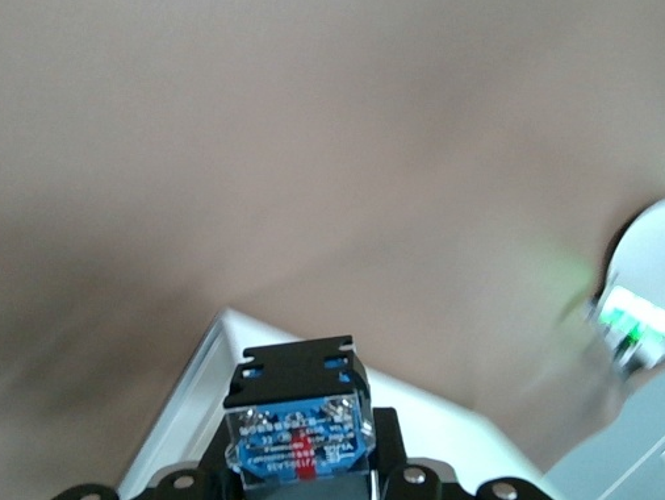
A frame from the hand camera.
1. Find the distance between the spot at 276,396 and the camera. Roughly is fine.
It's roughly 13 centimeters from the lens.
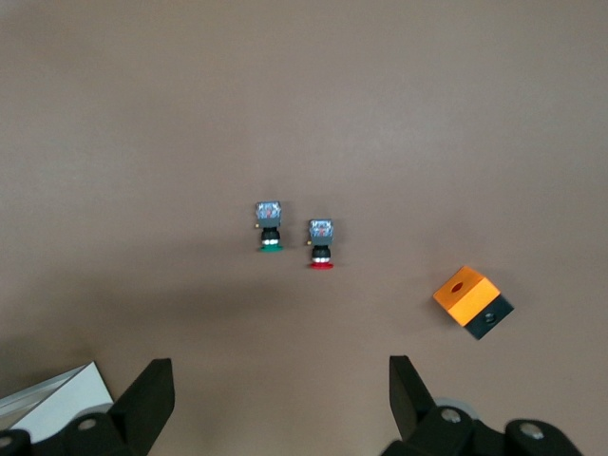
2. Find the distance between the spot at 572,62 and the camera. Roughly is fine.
It's roughly 54 centimeters from the lens.
